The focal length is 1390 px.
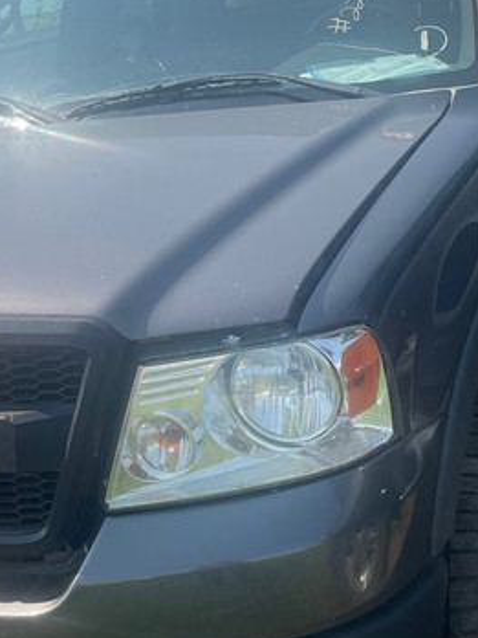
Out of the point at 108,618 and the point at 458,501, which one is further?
the point at 458,501

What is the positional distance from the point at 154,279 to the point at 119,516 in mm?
377

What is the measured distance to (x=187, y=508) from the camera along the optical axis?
81.6 inches

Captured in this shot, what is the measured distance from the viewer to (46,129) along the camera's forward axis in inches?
125

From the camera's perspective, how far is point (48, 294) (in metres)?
2.17

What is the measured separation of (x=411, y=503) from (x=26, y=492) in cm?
60

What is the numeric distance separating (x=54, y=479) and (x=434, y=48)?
1626 millimetres

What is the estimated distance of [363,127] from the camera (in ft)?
9.41

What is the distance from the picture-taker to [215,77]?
10.8 ft

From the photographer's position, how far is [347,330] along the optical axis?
2.14 m

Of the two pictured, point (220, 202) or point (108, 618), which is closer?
point (108, 618)

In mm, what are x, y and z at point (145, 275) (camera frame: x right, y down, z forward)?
(-149, -69, 2200)

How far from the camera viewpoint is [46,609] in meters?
2.07

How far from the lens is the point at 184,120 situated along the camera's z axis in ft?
10.1

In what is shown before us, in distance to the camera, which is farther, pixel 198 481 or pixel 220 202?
pixel 220 202

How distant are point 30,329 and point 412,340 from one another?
2.05 ft

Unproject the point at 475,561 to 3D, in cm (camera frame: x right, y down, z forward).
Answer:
(41, 42, 242)

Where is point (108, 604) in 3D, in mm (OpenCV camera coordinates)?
(-191, 418, 2038)

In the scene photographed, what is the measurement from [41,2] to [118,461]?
2.13 metres

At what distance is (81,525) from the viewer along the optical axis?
2111mm

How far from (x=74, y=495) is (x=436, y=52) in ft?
5.38
